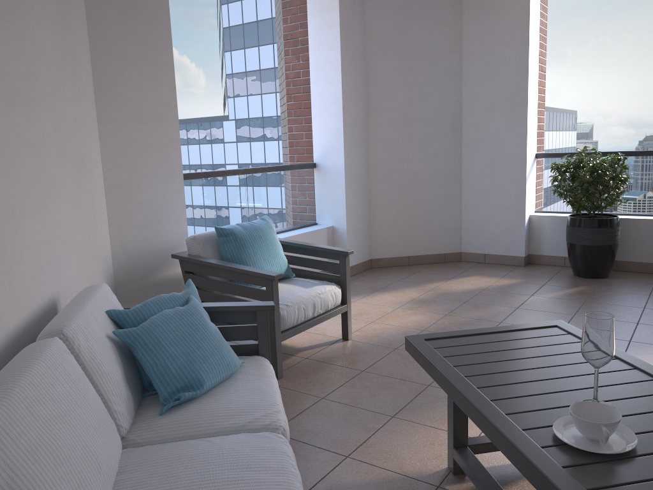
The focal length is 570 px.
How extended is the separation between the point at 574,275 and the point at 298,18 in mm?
3490

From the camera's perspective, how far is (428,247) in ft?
19.4

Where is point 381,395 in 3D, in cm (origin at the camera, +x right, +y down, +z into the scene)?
(28, 76, 287)

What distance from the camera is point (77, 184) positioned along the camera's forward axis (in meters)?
2.63

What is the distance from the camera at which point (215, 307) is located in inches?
93.4

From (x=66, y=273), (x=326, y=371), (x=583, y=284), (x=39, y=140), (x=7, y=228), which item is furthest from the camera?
(x=583, y=284)

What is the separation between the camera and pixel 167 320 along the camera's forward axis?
203 cm

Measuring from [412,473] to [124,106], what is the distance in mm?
2522

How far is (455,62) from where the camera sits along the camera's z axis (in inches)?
222

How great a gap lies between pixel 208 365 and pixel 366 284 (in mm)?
3260

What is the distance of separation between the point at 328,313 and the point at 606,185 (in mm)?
3023

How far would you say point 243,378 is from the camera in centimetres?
212

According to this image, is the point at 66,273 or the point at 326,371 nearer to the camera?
the point at 66,273

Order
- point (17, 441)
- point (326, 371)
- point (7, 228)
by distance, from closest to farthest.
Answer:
point (17, 441), point (7, 228), point (326, 371)

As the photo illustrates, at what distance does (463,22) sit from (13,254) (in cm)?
498

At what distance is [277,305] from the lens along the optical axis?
3061mm

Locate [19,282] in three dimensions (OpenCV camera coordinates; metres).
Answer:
(-0.98, 0.12, 1.81)

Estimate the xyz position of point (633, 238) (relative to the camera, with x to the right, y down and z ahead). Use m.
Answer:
(2.81, -0.06, 5.17)

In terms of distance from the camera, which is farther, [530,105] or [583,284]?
[530,105]

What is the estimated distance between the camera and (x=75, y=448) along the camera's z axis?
1317 millimetres

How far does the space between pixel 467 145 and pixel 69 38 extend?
13.3 ft

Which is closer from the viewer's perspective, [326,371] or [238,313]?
[238,313]

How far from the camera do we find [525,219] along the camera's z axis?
219 inches
